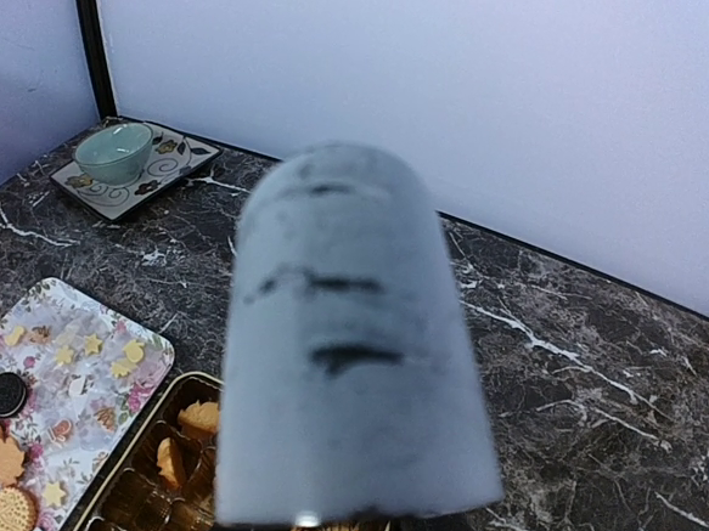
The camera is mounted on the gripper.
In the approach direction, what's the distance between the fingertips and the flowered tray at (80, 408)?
Roughly 15.0cm
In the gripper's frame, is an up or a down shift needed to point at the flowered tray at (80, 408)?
Down
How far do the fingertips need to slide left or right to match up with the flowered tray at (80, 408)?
Left by 23.1cm
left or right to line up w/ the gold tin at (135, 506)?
Left
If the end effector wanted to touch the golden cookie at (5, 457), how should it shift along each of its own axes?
Left by 28.3cm; down by 17.7cm; forward by 8.0cm
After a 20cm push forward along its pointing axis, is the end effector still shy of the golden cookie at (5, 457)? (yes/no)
No
